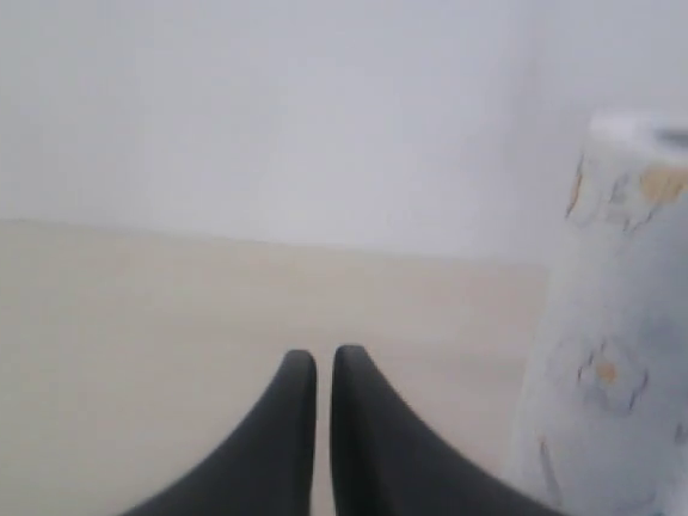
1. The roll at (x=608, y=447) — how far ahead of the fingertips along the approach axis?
8.0 centimetres
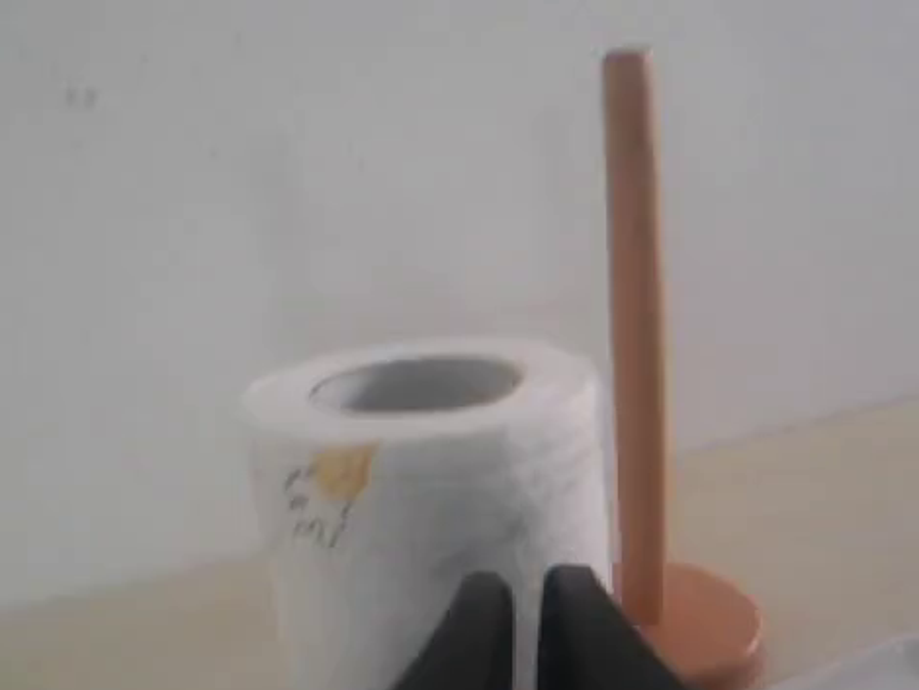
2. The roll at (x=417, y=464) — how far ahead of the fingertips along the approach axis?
7.0 centimetres
